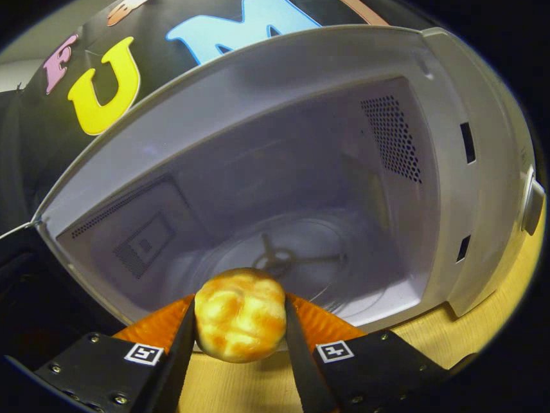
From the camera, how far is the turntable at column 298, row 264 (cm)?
22.3 centimeters.
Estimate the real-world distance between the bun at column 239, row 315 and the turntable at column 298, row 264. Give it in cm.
12.8 centimeters.
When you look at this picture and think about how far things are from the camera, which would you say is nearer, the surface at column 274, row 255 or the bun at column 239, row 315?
The bun at column 239, row 315.
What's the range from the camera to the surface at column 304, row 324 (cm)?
9.4 centimeters.
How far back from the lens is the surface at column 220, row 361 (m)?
0.158 meters.
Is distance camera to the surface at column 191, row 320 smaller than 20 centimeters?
Yep.
